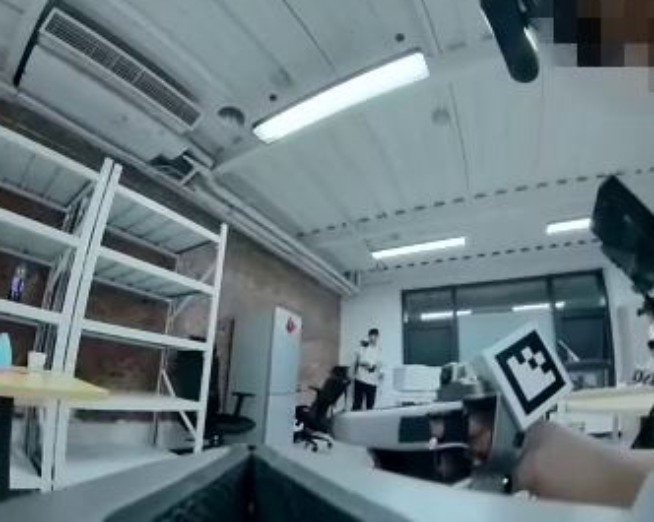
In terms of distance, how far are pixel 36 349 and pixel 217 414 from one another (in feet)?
4.844

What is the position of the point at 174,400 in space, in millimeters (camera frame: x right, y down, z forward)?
(-976, 917, 1630)

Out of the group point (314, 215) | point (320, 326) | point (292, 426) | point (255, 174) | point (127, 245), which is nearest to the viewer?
point (127, 245)

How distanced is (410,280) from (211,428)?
4.458 metres

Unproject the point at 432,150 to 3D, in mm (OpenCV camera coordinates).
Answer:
(1026, -1058, 2861)

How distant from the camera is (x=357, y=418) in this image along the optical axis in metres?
0.194

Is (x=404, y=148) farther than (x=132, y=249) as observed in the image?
Yes

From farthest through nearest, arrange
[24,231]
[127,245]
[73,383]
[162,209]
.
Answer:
[127,245], [162,209], [24,231], [73,383]

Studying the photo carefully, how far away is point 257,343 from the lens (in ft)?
9.048

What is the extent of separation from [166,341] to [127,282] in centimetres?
73.0

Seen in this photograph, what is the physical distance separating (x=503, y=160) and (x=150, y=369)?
3.866 meters

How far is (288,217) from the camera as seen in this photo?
3.977m

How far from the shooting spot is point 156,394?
1.840m

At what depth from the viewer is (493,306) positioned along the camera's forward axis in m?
4.977

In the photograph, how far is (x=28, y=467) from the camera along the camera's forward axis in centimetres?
78.8

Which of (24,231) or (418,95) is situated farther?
(418,95)

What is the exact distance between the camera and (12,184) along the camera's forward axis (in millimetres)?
1267

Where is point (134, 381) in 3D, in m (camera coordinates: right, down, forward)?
(-1.486, 0.937, 1.885)

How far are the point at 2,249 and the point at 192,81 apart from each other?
5.894ft

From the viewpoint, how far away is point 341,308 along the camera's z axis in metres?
5.872

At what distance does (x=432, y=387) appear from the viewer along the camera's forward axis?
2.913 meters

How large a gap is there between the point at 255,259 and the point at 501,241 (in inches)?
147.06

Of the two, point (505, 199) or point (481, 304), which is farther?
point (481, 304)
